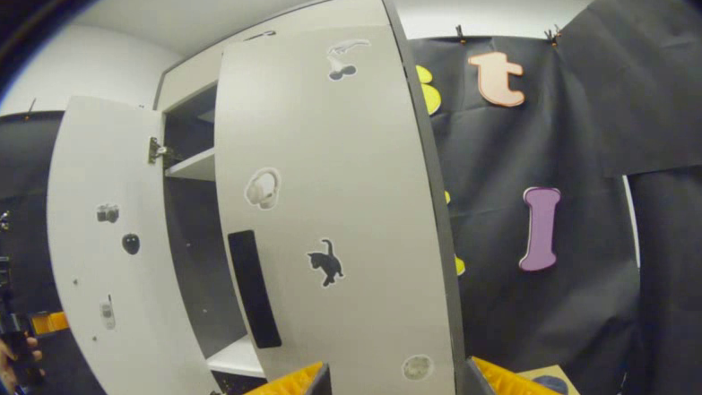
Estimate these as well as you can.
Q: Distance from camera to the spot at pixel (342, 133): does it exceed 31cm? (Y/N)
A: Y
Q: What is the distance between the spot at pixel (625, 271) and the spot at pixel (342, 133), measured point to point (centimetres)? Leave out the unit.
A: 98.2
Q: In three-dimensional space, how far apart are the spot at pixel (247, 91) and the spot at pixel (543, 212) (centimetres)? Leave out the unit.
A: 87.7
